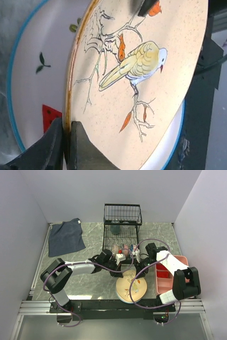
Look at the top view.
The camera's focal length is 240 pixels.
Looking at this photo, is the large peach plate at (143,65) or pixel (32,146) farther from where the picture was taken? the large peach plate at (143,65)
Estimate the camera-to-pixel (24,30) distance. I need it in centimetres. 20.0 centimeters
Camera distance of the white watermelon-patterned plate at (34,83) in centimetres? 20.1 centimeters
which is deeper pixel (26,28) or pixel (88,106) pixel (26,28)
